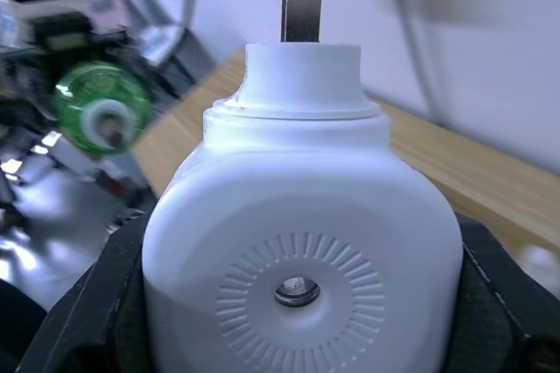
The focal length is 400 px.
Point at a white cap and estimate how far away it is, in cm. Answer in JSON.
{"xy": [296, 81], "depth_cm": 6.9}
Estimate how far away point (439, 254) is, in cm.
6.9
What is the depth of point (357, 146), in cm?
6.9
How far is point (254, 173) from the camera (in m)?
0.066
